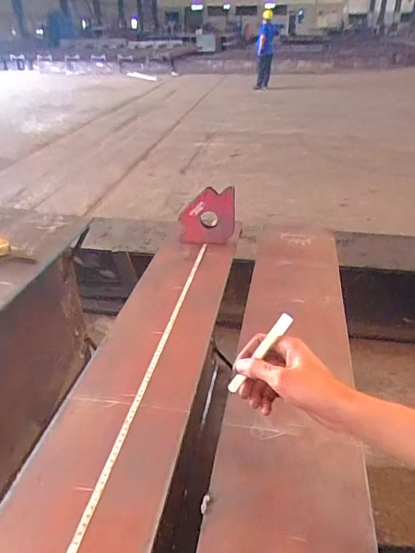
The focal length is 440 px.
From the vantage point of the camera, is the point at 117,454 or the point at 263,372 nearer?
the point at 263,372

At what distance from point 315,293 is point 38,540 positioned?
2.109 ft

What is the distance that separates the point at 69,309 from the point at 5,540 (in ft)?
2.763

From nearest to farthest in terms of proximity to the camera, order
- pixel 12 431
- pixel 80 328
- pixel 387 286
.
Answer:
pixel 12 431 → pixel 80 328 → pixel 387 286

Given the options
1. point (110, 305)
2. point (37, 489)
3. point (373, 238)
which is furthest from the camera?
point (110, 305)

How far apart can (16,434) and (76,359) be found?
26.6 centimetres

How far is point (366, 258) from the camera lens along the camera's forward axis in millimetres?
1985

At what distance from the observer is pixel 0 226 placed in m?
1.063

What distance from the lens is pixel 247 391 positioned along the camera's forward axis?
49.4cm

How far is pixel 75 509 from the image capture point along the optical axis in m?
0.493

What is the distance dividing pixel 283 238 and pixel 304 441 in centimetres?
61.1

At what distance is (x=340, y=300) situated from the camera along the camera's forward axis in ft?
2.956

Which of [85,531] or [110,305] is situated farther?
[110,305]

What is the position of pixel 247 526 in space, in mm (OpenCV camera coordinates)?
(42, 264, 465)

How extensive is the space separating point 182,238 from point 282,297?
0.290 m

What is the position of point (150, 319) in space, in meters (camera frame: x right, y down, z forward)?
(-0.103, 0.078, 0.798)

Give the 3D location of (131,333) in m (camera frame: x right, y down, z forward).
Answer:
(-0.132, 0.098, 0.761)

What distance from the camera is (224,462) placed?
0.529m

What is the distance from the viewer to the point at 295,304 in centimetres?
89.8

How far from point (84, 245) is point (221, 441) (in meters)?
1.621

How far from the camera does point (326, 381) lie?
0.448 m

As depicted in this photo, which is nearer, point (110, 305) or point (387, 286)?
point (387, 286)

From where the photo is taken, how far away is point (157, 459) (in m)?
0.547
